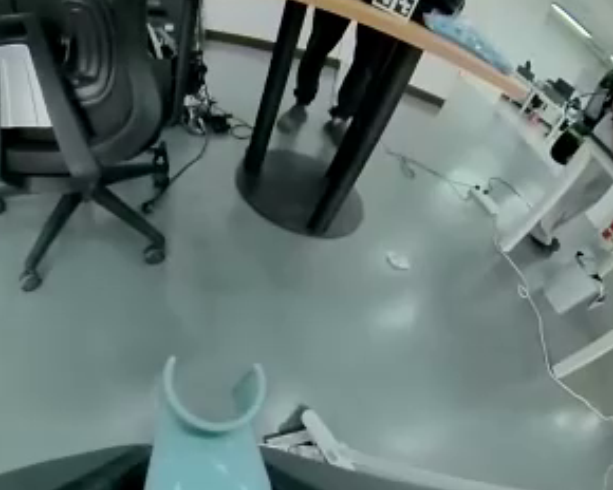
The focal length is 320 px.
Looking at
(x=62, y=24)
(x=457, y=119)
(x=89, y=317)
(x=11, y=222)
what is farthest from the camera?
(x=457, y=119)

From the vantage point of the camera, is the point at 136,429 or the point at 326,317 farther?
the point at 326,317

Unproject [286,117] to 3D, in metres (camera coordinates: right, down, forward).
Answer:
(-0.092, -0.773, 1.948)

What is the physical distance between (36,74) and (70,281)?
2.069 feet

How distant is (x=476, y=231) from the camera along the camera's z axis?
194.7 cm

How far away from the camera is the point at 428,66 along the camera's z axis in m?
3.318

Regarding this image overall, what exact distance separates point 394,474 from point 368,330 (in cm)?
46.7

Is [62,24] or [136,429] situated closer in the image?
[62,24]

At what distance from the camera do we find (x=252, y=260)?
1.127m

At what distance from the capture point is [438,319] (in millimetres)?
1311

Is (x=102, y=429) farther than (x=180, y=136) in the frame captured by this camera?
No

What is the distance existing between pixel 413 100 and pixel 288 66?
2.583 metres

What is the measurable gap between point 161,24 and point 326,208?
6.315ft

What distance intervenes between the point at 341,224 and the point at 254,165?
46.7 centimetres

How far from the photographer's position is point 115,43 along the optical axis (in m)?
0.501

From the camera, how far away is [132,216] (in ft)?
2.966

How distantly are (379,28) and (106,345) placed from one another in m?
0.988

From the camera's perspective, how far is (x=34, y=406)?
523mm

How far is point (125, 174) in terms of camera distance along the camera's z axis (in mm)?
1028

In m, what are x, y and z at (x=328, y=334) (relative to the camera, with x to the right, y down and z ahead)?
(0.080, 0.287, 1.045)

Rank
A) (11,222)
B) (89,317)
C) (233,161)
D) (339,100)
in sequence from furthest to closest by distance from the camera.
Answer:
(339,100)
(233,161)
(11,222)
(89,317)

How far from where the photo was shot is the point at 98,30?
47.1 centimetres

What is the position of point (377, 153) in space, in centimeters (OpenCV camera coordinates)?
(45.4, -57.2, 210.7)
